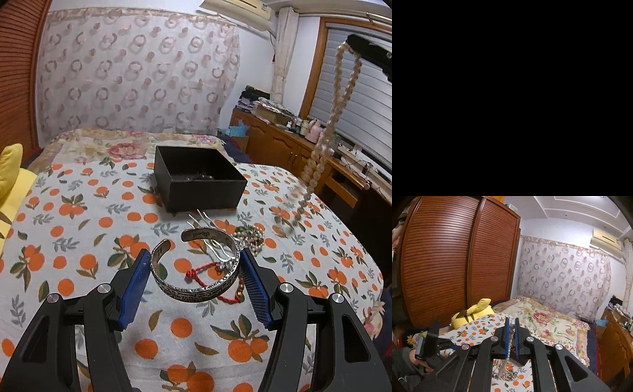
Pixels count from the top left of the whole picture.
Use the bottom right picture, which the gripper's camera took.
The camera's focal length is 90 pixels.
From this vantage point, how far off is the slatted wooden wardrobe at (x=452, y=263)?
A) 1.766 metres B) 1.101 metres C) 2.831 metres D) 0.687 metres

D

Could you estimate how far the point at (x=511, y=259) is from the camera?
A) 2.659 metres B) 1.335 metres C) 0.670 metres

B

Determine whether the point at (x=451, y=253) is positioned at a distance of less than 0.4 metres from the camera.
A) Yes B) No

B

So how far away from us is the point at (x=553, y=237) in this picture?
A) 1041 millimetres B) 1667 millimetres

B

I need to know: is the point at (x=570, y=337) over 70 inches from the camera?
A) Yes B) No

B

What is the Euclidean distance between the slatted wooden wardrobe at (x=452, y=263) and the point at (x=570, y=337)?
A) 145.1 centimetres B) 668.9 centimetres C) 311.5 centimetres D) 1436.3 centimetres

A

